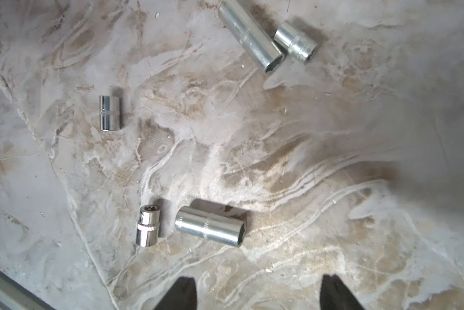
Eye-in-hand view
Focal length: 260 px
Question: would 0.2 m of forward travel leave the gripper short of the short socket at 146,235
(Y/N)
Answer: N

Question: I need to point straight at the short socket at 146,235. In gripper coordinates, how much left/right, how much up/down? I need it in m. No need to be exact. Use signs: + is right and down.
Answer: [-0.08, 0.06]

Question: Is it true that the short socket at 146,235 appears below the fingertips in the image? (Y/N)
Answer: N

